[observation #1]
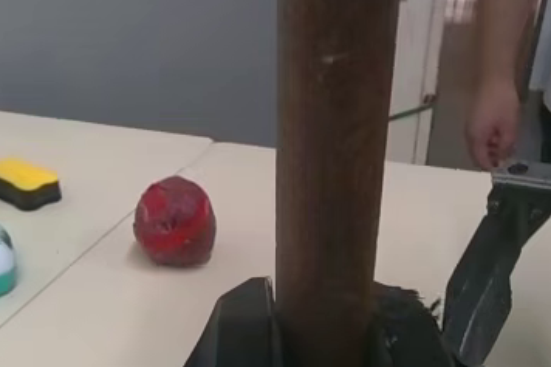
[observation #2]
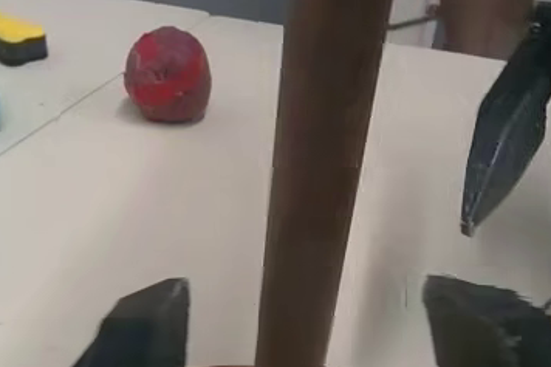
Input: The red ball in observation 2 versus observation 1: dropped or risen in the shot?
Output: risen
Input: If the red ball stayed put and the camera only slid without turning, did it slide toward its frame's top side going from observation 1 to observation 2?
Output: no
